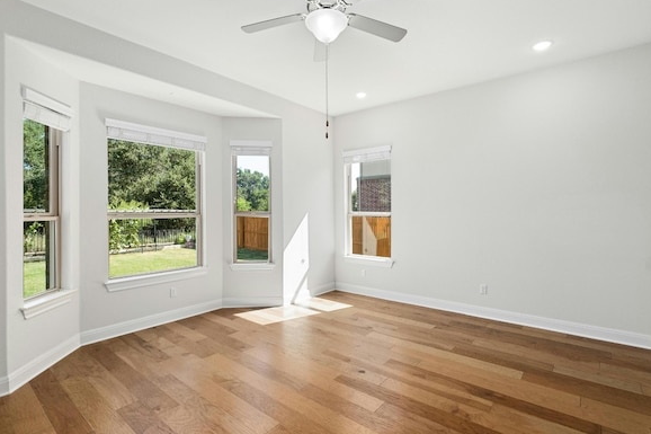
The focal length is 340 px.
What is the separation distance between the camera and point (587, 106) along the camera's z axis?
3447mm

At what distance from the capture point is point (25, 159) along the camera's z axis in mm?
2818

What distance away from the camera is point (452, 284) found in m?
4.37

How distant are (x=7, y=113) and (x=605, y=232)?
5.29 metres

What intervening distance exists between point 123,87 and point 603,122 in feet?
15.9

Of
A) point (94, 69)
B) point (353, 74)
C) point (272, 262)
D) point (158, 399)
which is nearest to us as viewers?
point (158, 399)

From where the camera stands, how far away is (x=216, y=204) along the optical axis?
446 cm

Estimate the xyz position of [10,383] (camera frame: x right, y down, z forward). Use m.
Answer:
(-2.33, 1.23, 2.42)

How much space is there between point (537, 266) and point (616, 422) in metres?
1.89

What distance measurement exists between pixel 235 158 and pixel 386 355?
3.15 meters

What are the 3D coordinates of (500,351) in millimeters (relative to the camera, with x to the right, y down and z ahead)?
(1641, 1258, 3136)

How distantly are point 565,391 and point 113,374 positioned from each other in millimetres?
3483

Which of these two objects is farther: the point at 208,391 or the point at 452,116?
the point at 452,116

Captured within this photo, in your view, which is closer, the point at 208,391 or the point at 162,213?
the point at 208,391

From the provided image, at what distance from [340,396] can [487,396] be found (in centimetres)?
104

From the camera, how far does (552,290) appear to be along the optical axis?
3.65m

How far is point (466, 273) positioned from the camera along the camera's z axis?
4245 mm

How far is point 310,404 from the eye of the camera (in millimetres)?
2270

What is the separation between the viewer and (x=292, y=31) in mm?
2897

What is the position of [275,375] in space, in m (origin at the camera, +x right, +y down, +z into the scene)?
(-0.40, 1.28, 2.67)

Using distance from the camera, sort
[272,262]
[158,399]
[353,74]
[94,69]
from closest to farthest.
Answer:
[158,399] → [94,69] → [353,74] → [272,262]

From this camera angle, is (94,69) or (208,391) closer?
(208,391)

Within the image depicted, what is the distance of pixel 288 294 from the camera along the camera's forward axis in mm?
4756
